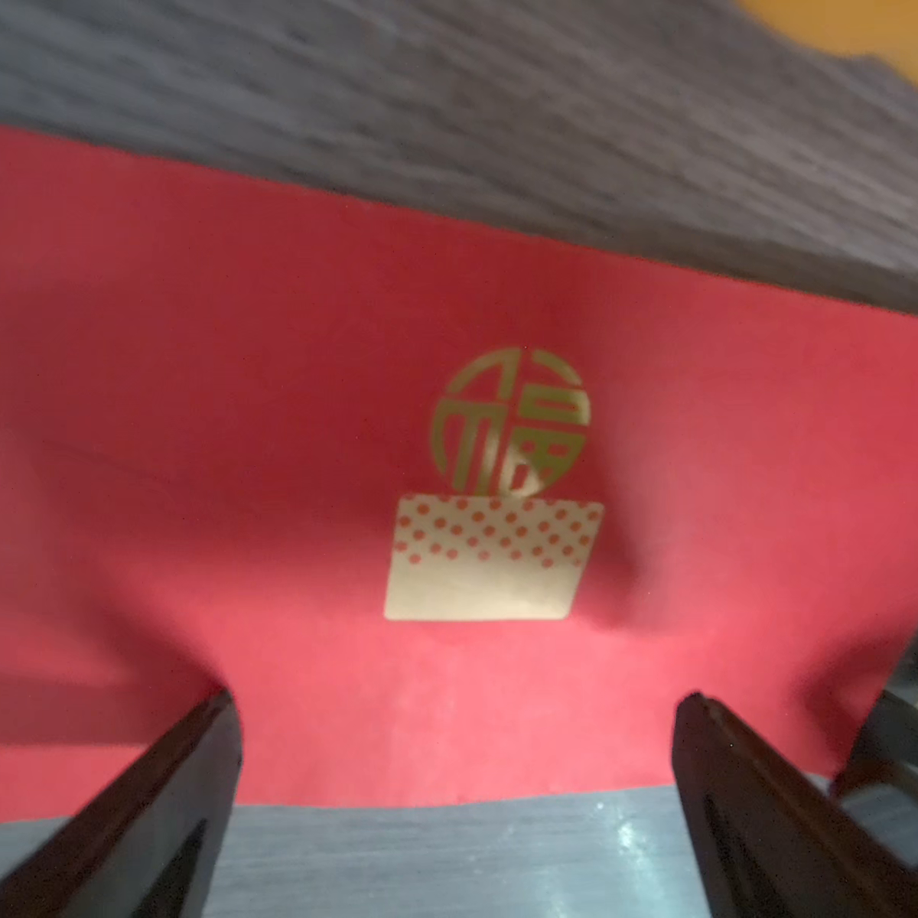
To push the gold seal toward the red envelope, should I put my hand on the left or right side of the gold seal, as seen from the camera?
Right.
Which direction would be a mistaken instruction for sliding from the red envelope over to the gold seal in this image, right or left?
Left.
